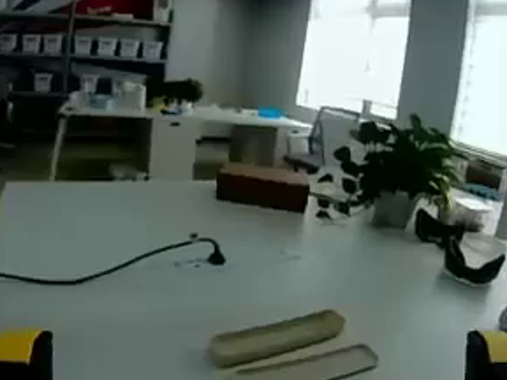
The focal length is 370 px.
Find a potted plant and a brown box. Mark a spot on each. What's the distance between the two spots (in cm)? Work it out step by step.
Potted plant: pixel (405, 169), depth: about 113.5 cm
Brown box: pixel (242, 183), depth: about 120.2 cm
Difference in the image plane: about 52.4 cm
Depth difference = 120.2 - 113.5 = 6.7 cm
Straight-line distance = sqrt(difference in the image plane^2 + depth difference^2) = sqrt(52.4^2 + 6.7^2) = 52.8 cm
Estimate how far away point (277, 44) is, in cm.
564.9
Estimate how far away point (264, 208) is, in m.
1.193
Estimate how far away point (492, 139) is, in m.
2.610
